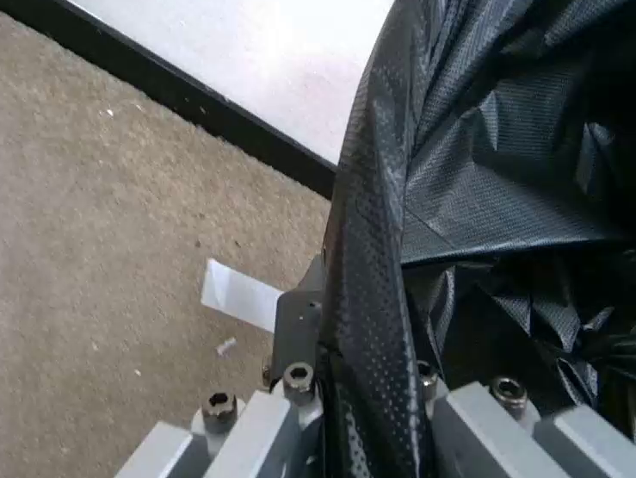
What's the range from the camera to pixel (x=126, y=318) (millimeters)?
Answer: 462 millimeters
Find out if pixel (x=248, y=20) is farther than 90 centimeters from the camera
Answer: no
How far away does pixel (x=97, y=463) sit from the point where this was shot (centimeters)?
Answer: 39.9 centimeters
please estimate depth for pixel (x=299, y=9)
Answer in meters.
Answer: 0.502 meters
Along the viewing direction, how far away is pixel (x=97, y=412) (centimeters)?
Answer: 41.4 centimeters
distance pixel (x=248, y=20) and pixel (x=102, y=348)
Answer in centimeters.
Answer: 33.2 centimeters
